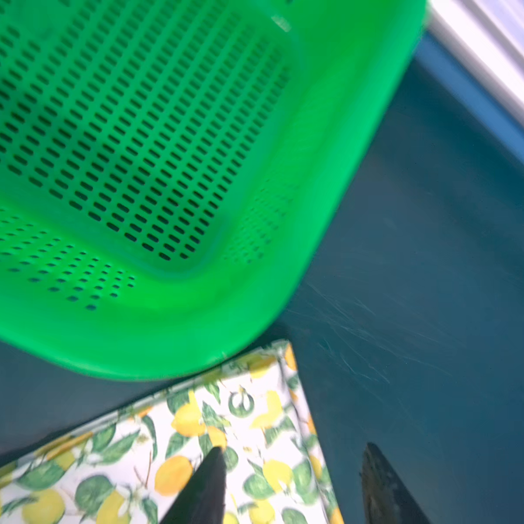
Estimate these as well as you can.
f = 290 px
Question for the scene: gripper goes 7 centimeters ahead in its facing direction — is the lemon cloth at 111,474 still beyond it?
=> No.
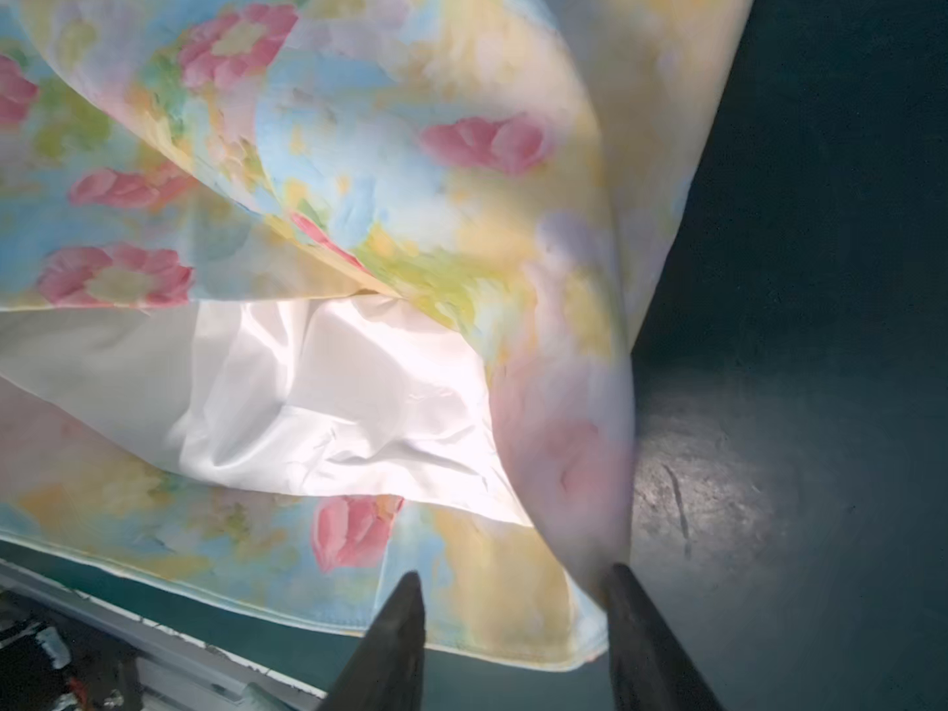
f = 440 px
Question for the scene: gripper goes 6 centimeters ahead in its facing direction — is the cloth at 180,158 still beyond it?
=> Yes.
